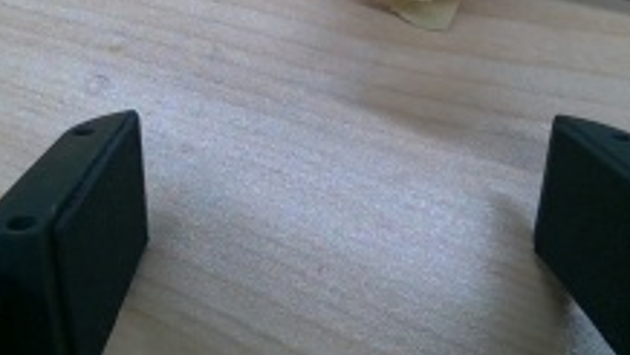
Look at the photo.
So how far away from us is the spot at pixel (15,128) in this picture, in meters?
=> 0.113
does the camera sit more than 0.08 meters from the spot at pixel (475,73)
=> Yes
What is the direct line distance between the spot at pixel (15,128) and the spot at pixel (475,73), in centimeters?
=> 8.7
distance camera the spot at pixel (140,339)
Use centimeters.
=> 9.8
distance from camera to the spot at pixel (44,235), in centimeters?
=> 6.3
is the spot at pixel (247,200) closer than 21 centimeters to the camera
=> Yes
